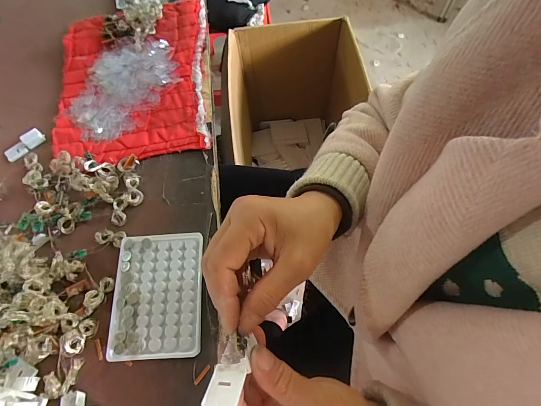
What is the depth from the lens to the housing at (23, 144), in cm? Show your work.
Opposite edges: (5, 157), (41, 132)
Actual size across the view ≈ 6.2 cm
Size in the image = √((41 - 5)² + (157 - 132)²) = 44 px
Focal length ≈ 310 px
Distance from the camera = focal length × actual size / size in the image = 310 × 6.2 / 44 = 43.7 cm
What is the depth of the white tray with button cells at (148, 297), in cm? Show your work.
Opposite edges: (154, 235), (154, 359)
Actual size across the view ≈ 13.7 cm
Size in the image = 359 - 235 = 124 px
Distance from the camera = focal length × actual size / size in the image = 310 × 13.7 / 124 = 34.2 cm
